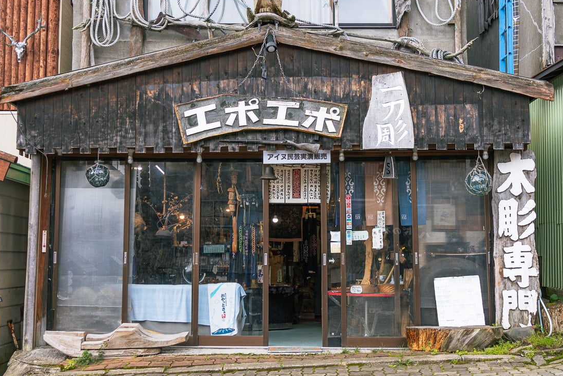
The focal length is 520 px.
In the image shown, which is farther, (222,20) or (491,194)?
(222,20)

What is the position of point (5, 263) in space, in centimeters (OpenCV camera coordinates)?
(-453, 124, 850)

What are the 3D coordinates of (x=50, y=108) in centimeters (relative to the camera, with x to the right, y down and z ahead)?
(-364, -125, 818)

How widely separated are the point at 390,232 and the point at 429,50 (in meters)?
4.10

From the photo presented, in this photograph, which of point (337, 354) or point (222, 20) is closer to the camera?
point (337, 354)

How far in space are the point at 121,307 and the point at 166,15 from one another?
5606 mm

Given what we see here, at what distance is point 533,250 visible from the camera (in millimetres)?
8180

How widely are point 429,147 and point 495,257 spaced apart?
203cm

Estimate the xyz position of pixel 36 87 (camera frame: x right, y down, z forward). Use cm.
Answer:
(-379, -156, 803)

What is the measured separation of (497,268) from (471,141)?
2.03 metres

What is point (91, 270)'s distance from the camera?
335 inches

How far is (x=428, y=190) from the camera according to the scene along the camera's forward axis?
8.63 meters

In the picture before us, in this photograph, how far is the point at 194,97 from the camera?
8.19m

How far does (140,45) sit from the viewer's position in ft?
33.8

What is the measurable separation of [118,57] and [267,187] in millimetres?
4363

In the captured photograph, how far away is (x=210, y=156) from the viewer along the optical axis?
8709 mm

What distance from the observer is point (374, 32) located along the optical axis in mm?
10505

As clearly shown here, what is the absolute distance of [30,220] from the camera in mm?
8296

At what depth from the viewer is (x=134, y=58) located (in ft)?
26.4

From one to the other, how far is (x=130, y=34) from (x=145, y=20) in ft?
1.34

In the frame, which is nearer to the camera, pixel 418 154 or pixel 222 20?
pixel 418 154
